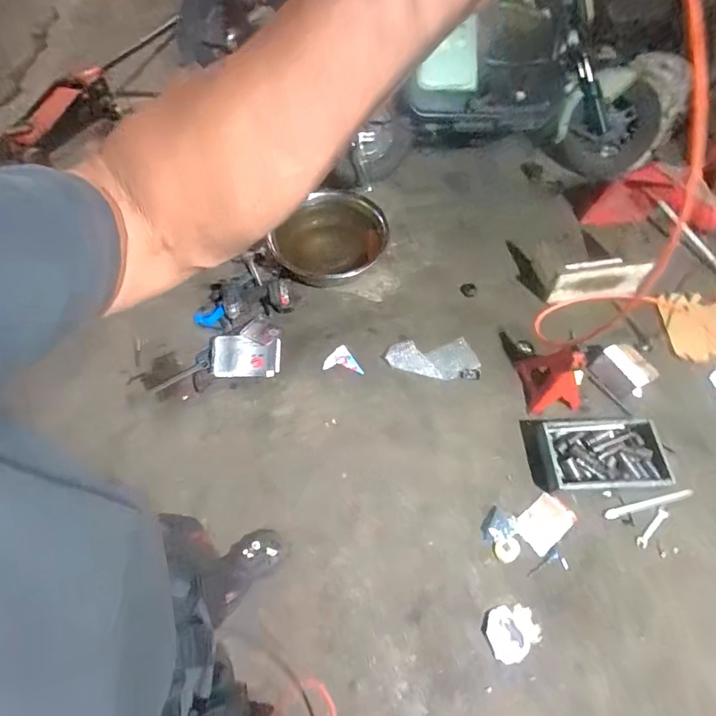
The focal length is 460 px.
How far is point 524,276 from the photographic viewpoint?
174.0 cm

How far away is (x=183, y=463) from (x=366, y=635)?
0.721m

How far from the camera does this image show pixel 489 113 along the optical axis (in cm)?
176.9

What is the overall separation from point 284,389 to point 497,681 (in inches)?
39.58

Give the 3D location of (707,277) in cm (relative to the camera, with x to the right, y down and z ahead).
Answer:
(126.3, -28.9, 164.5)

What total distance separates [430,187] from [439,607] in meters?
1.605

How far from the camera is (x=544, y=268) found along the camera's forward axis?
1.961 metres

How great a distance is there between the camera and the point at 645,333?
1.581 metres

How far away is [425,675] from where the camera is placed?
117.9 cm

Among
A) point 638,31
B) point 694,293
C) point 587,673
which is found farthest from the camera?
point 638,31

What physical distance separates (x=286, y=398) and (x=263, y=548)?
484 mm

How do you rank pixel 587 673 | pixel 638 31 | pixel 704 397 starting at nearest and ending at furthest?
pixel 587 673 → pixel 704 397 → pixel 638 31

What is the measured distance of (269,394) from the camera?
150.6cm

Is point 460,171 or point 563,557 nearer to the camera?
point 563,557

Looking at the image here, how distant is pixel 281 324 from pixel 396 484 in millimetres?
701

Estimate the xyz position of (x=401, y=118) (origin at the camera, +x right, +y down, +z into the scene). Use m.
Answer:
(0.173, -0.947, 1.799)

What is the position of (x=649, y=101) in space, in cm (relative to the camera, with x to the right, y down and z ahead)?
(117.7, -103.3, 183.7)

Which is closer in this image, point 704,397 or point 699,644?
point 699,644

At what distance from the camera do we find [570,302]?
1.639 metres

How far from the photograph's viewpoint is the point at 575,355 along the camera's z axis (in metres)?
1.366

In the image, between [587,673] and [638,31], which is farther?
[638,31]

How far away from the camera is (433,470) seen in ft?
4.729

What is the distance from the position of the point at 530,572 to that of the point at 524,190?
1542 millimetres
